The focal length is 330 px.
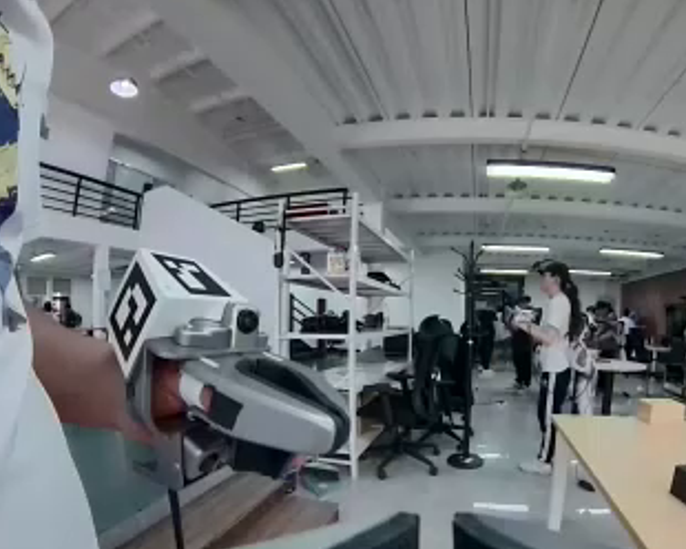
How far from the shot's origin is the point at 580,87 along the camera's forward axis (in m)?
1.953

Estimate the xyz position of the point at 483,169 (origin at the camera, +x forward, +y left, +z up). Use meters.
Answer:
(3.566, -1.515, 1.243)

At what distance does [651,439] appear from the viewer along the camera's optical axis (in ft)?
2.297

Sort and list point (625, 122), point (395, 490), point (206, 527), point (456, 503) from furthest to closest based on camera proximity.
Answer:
point (625, 122) > point (395, 490) > point (456, 503) > point (206, 527)

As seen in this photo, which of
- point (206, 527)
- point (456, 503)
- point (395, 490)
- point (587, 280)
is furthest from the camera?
point (587, 280)

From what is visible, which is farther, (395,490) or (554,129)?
(554,129)

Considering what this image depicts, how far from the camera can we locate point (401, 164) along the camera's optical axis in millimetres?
3758

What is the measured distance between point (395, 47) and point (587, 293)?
485.2 cm

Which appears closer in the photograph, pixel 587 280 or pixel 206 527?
pixel 206 527

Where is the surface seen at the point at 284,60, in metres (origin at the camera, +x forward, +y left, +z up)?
(2.250, 0.450, 1.456)

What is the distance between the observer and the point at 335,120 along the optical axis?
3.051 m

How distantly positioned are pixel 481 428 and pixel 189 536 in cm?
275.3

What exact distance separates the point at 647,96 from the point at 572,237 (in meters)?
3.280

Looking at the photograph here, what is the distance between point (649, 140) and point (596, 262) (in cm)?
304.6

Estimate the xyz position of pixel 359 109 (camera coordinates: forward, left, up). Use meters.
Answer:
(2.872, -0.095, 1.418)

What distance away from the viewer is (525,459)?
2121 millimetres

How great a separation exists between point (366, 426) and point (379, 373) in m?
0.469

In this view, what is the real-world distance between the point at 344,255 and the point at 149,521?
1.917 m

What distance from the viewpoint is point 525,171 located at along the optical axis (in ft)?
8.776

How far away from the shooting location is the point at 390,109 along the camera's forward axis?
2.796 m

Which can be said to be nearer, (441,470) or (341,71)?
(441,470)

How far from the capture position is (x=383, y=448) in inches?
100.39

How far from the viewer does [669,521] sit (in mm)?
323
